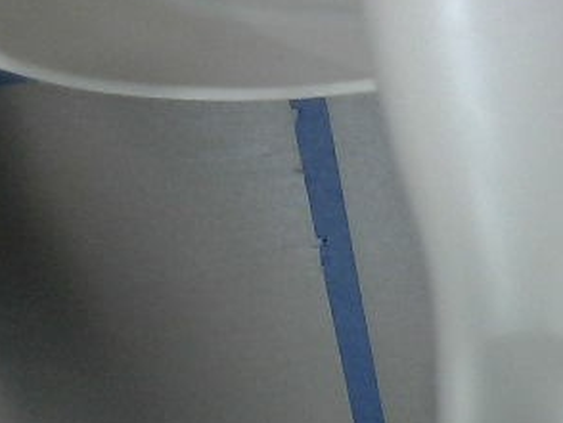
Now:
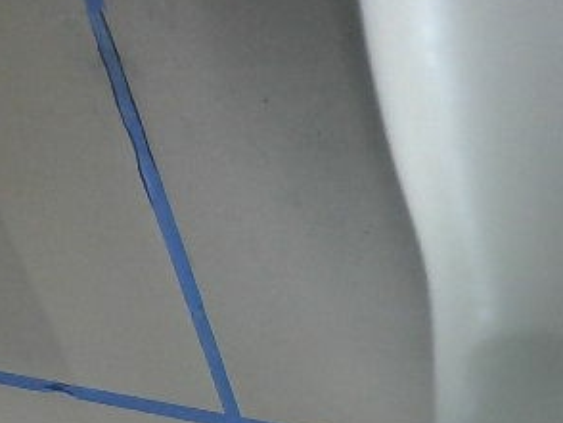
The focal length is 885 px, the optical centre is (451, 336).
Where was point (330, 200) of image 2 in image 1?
out of view
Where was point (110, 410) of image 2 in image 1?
out of view
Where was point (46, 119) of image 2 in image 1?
out of view
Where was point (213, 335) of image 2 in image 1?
out of view
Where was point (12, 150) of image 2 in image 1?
out of view
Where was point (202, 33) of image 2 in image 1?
out of view
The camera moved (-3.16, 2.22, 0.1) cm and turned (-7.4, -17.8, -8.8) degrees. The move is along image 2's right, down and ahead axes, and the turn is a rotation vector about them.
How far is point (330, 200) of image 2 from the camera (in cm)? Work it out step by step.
Same point in image 1: out of view, so can't triangulate
Depth by eye ≈ 33.5 cm
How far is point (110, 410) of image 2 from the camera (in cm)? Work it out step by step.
Same point in image 1: out of view, so can't triangulate
Depth by eye ≈ 47.9 cm
